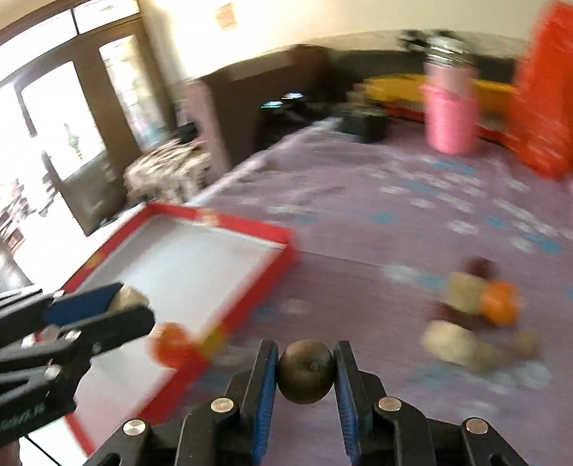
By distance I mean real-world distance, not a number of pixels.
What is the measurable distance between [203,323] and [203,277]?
0.06 metres

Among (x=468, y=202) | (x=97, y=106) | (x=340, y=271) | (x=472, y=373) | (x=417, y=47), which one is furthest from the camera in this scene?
(x=97, y=106)

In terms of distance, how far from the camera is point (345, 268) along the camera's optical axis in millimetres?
263

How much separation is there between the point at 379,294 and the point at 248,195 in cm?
24.6

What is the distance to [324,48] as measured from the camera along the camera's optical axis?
1709 mm

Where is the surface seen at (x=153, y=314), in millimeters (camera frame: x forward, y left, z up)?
(150, 76, -44)

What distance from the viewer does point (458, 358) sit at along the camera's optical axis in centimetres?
15.0

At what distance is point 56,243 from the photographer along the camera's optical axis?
9.223ft

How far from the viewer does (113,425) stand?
16.6 centimetres

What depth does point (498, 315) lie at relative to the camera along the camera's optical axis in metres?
0.16

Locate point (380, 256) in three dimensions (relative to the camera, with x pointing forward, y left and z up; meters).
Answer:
(0.265, -0.088, -0.020)

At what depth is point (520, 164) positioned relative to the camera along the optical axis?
33.9 cm

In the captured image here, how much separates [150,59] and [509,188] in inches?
142.99

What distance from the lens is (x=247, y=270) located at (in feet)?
0.92

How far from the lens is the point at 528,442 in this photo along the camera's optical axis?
0.10 metres

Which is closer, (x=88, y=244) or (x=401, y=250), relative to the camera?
(x=401, y=250)

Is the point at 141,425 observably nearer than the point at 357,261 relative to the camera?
Yes

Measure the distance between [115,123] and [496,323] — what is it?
11.234 ft

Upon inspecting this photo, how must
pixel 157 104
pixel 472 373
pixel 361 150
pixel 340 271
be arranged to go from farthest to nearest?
pixel 157 104
pixel 361 150
pixel 340 271
pixel 472 373

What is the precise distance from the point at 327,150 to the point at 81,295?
42.6 centimetres

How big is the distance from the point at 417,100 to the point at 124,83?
328.1 cm

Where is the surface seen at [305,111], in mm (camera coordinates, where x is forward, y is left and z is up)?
(1499, -96, 660)

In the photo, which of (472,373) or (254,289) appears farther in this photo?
(254,289)
